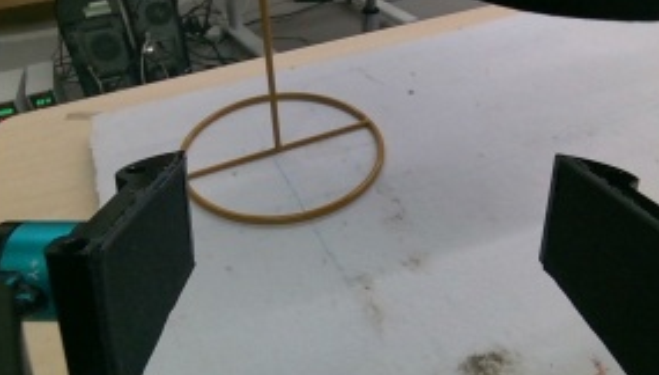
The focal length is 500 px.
Work out how far the point at (311, 31) is from the camera's viewpoint. Report lengths in cm. Answer in JSON. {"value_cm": 206.4}
How far apart, point to point, are the point at (102, 237) and the point at (347, 109), in cm? Answer in JSON. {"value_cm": 37.2}
From where this photo was taken, how far away is the point at (347, 109), in cm? Answer in JSON. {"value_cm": 43.2}
Tell me the distance from the camera to the point at (294, 151). Report lengths in cm. Answer in JSON. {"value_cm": 39.6}
